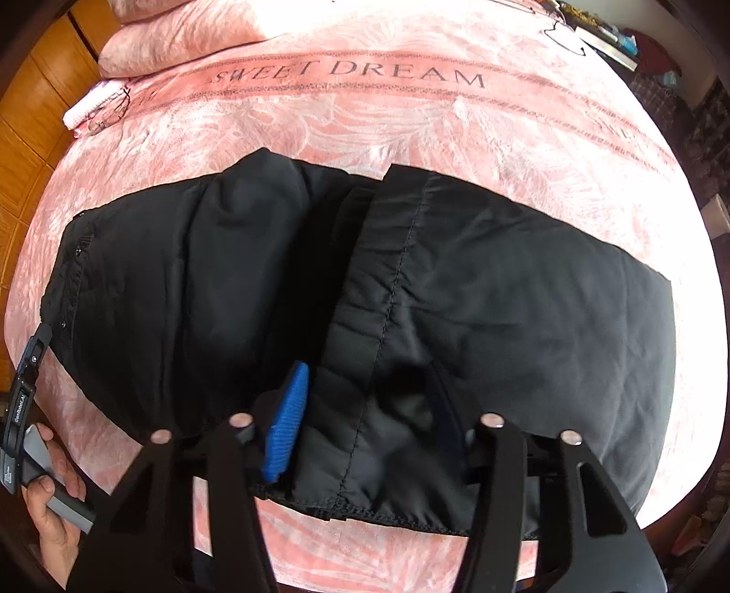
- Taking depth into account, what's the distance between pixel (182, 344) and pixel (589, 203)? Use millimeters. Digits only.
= 374
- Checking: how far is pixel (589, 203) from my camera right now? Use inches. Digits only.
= 8.2
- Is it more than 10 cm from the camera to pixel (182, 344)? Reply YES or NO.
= YES
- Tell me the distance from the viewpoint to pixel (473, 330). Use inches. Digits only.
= 4.9
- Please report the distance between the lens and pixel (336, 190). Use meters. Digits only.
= 0.179
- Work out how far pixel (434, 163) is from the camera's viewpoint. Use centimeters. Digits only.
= 22.5
